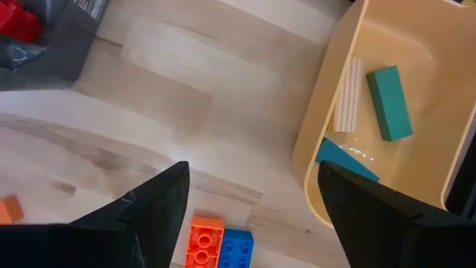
Query: In your own frame, how far and which ways do you need to move to touch the red block at <205, 237>? Write numbers in words.
Result: left: four centimetres, down: twelve centimetres, forward: nine centimetres
Query: Along the gripper's pointing direction, would the green block at <384, 82> lie beyond a 9.4 centimetres advance? Answer yes or no.
Result: yes
Query: Is the fingertip distance to the wooden block at <346, 109> shorter than 6.9 centimetres? Answer yes or no.
Result: no
Query: For pointing straight at the green block at <384, 82>, is the needed shift up or down in the camera frame?
Result: up
Query: what sideways move puts the gripper in line with the green block at <384, 82>? Write numbers in words.
Result: right: thirteen centimetres
